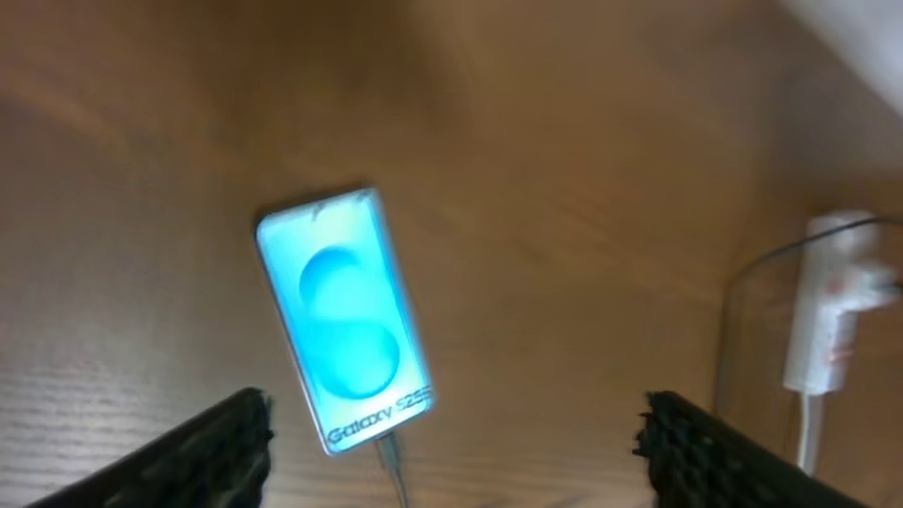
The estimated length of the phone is 14.8 cm.
